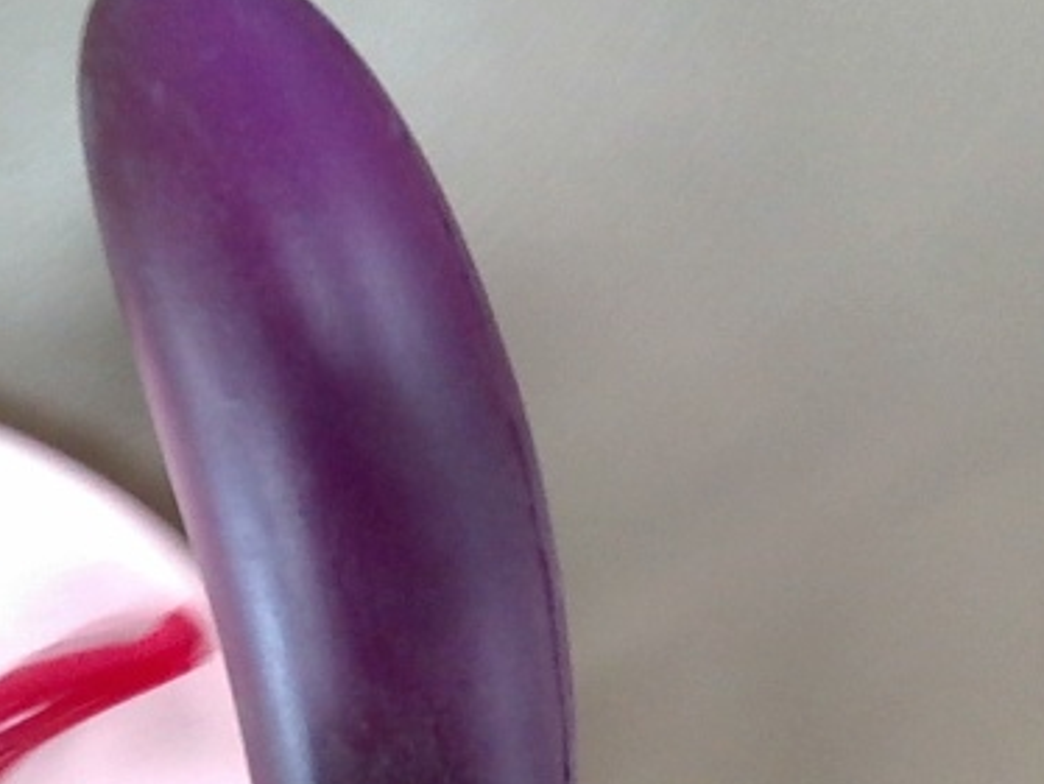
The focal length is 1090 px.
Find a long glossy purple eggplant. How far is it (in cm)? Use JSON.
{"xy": [316, 347], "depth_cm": 10.1}
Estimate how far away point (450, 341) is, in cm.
10.7
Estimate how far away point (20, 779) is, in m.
0.224
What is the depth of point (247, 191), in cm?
10.1
